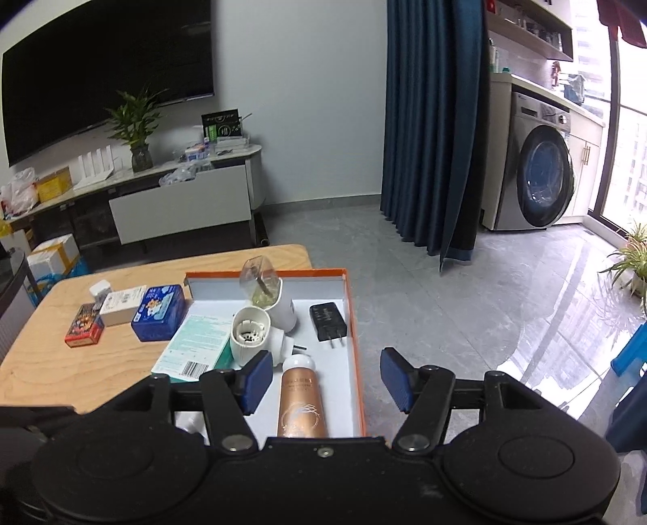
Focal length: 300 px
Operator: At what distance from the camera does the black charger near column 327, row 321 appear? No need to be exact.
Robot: approx. 35 cm
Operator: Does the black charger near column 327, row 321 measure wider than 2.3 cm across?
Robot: yep
